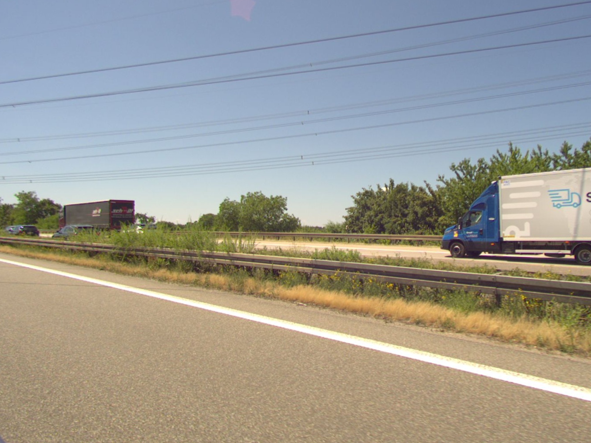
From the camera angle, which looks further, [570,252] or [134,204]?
[134,204]

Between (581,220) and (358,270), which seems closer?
(358,270)

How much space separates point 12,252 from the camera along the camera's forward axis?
82.6 ft

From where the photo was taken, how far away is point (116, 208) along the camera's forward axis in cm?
4628

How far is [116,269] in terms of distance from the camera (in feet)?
49.3

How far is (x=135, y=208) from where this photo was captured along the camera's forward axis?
155ft

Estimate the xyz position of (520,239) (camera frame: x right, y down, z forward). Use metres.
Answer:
(9.00, 0.69, 17.02)

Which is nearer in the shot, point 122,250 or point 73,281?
point 73,281

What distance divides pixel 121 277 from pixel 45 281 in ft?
6.15

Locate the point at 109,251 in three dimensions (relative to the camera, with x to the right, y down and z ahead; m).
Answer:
(-6.29, 1.00, 15.71)

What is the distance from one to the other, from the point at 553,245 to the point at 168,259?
13633mm

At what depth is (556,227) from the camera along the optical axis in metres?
15.7

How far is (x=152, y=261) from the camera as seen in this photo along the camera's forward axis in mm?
13382

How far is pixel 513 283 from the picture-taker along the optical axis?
633cm

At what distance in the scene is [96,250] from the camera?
18.3m

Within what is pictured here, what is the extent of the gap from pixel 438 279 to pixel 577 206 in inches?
443

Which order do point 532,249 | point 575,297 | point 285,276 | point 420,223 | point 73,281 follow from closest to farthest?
point 575,297 → point 285,276 → point 73,281 → point 532,249 → point 420,223

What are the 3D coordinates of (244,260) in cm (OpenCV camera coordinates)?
(-124, 94, 1124)

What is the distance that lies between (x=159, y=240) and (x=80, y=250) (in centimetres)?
685

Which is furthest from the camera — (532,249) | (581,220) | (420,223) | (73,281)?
(420,223)

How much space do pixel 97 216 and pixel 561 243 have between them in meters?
46.0

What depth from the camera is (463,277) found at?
272 inches

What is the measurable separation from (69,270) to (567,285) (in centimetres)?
1418
